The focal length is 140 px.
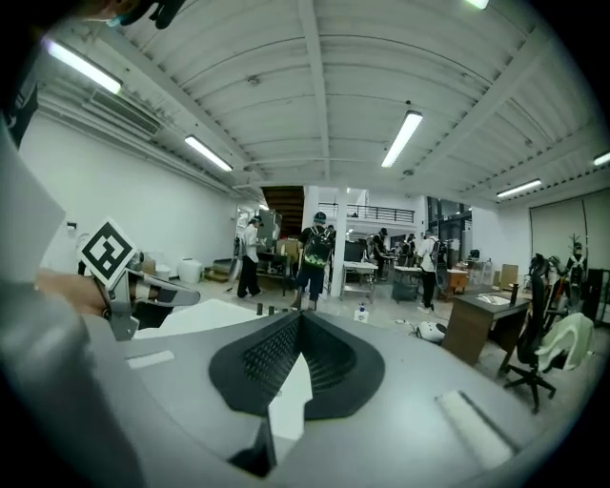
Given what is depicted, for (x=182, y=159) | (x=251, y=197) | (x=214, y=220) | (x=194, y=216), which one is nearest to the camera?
(x=182, y=159)

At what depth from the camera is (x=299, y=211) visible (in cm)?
457.4

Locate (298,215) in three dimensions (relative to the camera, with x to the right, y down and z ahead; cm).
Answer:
(-14.3, -86.1, 469.4)

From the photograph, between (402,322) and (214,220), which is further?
(214,220)

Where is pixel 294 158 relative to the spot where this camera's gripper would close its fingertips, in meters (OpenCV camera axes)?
(-0.143, -1.597, 2.352)

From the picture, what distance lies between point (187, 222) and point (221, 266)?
1.507 metres

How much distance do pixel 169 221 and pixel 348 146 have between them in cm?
408.2

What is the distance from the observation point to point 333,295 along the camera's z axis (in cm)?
313.6

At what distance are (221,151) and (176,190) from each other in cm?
147.8

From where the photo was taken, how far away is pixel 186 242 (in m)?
3.124

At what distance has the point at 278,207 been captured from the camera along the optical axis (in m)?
4.622

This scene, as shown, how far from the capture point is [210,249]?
3.987m

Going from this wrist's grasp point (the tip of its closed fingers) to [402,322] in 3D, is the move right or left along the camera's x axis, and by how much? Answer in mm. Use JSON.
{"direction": "right", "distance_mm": 1607}

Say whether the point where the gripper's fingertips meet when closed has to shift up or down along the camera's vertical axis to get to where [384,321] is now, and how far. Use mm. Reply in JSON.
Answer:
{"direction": "down", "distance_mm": 1231}

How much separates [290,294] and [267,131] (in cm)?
318.0

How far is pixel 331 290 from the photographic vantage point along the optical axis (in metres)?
3.153

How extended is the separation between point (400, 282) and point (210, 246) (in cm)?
529.3

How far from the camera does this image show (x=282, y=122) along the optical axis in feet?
5.978

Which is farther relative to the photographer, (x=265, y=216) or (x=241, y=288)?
(x=265, y=216)

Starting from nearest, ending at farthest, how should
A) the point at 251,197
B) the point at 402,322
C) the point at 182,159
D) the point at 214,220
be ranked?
1. the point at 402,322
2. the point at 182,159
3. the point at 214,220
4. the point at 251,197

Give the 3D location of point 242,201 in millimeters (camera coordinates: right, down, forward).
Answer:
(-2345, -1570, 5259)

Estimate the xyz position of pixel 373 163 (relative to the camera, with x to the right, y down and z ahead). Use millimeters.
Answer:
(1436, -1615, 2588)

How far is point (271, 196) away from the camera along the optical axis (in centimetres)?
442.7

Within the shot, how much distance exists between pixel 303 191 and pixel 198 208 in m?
3.023

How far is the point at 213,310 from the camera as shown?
1.002 m

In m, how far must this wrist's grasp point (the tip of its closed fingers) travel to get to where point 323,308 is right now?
2.683

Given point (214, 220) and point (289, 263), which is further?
point (214, 220)
